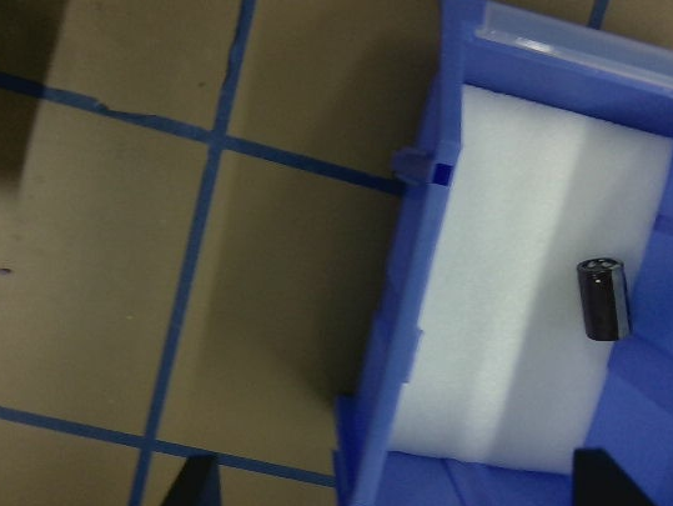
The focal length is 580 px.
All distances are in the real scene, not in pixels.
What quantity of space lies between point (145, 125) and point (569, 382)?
0.370m

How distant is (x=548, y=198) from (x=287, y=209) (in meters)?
0.192

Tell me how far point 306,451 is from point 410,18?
336 mm

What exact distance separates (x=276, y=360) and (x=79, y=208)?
181 millimetres

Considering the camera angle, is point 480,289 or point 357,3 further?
point 480,289

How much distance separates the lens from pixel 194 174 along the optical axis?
41.2 cm

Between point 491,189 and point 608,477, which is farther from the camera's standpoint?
point 491,189

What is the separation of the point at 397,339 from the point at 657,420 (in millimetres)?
209

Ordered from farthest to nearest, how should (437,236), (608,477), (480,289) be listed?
(480,289) > (437,236) > (608,477)

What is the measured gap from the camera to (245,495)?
468mm

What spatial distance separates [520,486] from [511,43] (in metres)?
0.323

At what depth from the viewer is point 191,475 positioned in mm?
133

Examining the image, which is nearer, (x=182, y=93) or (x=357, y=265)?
(x=182, y=93)

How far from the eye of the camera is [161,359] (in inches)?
17.35

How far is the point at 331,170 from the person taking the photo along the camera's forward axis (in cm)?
41.7

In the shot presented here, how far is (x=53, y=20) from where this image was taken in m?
0.384

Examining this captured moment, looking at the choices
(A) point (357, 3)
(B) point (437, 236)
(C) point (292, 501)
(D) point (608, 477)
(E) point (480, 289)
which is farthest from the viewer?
(C) point (292, 501)

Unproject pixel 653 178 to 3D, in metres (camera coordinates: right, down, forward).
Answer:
(0.235, -0.055, 0.419)

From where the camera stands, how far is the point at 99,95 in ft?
1.303

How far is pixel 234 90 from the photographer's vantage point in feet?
1.317

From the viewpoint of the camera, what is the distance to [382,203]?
1.388ft

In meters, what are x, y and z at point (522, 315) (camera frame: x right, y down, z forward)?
(0.141, 0.047, 0.435)

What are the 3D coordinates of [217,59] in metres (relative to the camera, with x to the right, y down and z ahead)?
(-0.081, -0.133, 0.397)
